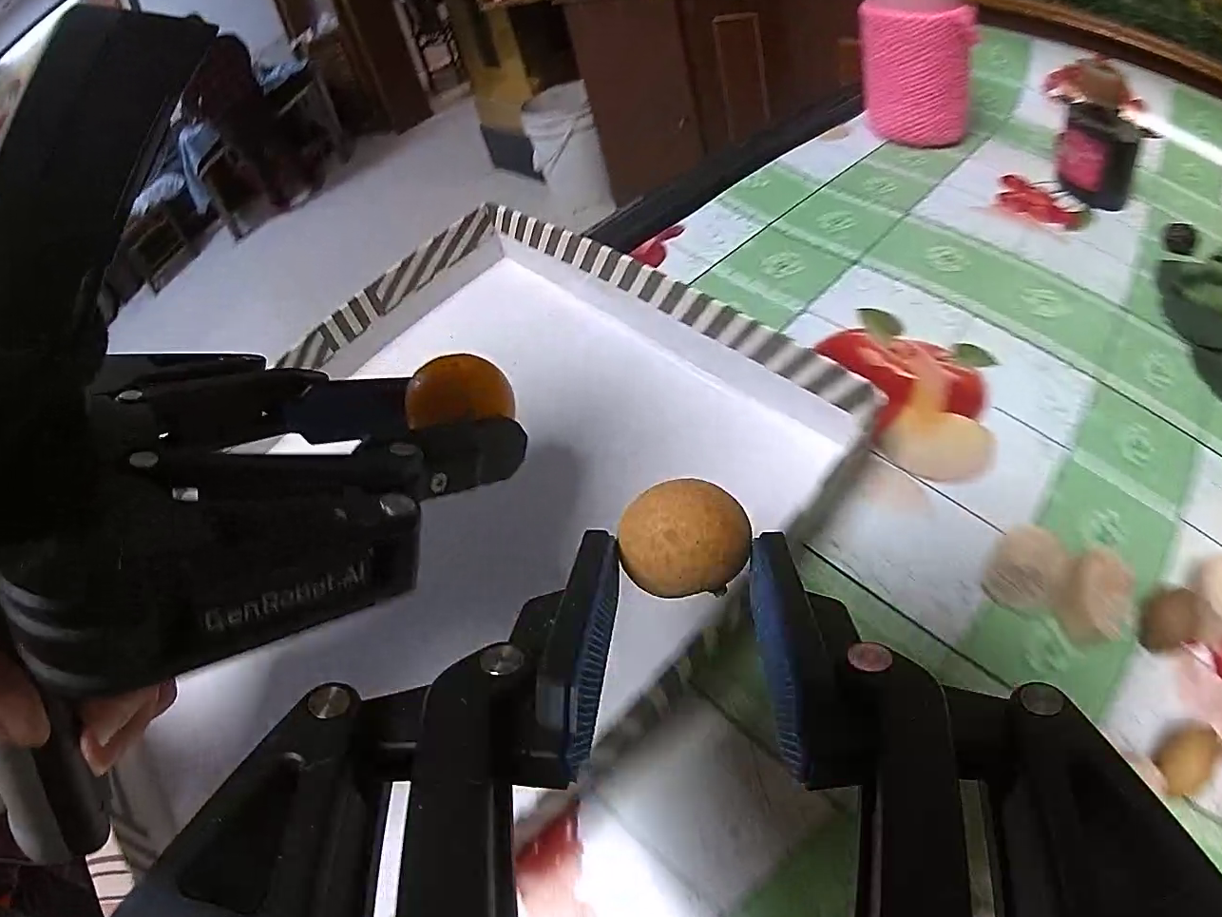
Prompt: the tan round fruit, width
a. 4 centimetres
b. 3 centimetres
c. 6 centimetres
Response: b

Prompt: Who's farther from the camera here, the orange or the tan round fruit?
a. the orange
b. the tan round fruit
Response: a

